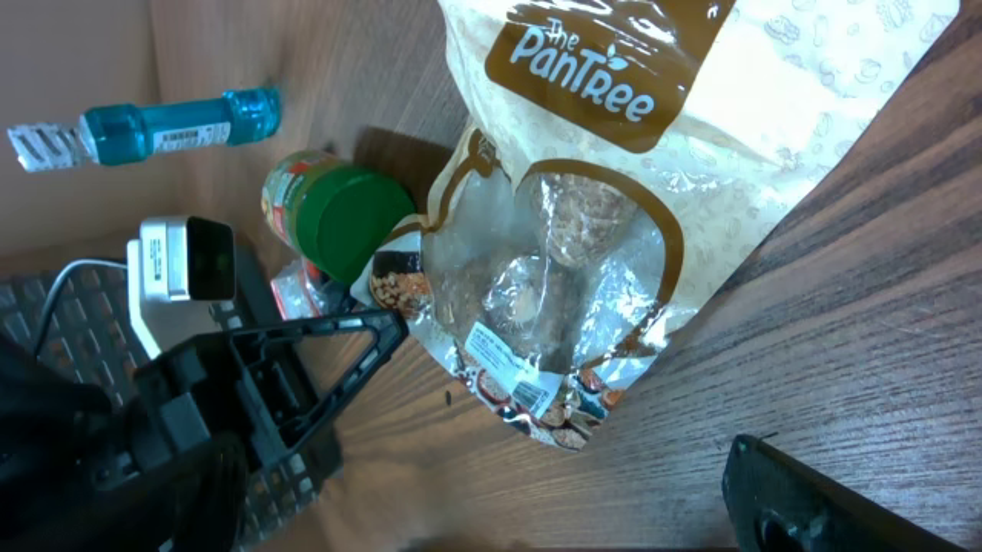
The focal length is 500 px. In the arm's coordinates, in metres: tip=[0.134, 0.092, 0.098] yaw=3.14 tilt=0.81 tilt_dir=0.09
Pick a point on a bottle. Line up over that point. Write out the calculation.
Bottle: pixel (125, 132)
Going straight down, the gripper lands at: (732, 271)
Gap right in the picture ≈ -0.394 m
Gap up in the picture ≈ -0.003 m
Picture right, in the arm's axes = (cos(yaw), sin(yaw)) = (cos(3.14), sin(3.14)) = (-1.000, 0.002)
Picture up, in the arm's axes = (-sin(yaw), cos(yaw)) = (-0.002, -1.000)
Move = gap right · picture right + gap up · picture up = -0.394 · (-1.000, 0.002) + (-0.003) · (-0.002, -1.000) = (0.394, 0.002) m
Target = tip + move = (0.134, 0.092) + (0.394, 0.002) = (0.528, 0.094) m
Distance to move = √(0.394² + 0.002²) = 0.394 m
Lined up before moving (within 0.02 m)? 0.394 ≥ 0.02, so no
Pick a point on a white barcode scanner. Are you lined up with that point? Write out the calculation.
White barcode scanner: pixel (181, 252)
Going straight down, the gripper lands at: (732, 271)
Gap right in the picture ≈ -0.203 m
Gap up in the picture ≈ -0.026 m, ignoring height (the point only appears above the landing spot because of the viewpoint)
Picture right, in the arm's axes = (cos(yaw), sin(yaw)) = (cos(3.14), sin(3.14)) = (-1.000, 0.002)
Picture up, in the arm's axes = (-sin(yaw), cos(yaw)) = (-0.002, -1.000)
Move = gap right · picture right + gap up · picture up = -0.203 · (-1.000, 0.002) + (-0.026) · (-0.002, -1.000) = (0.203, 0.026) m
Target = tip + move = (0.134, 0.092) + (0.203, 0.026) = (0.337, 0.118) m
Distance to move = √(0.203² + 0.026²) = 0.205 m
Lined up (within 0.02 m)? 0.205 ≥ 0.02, so no
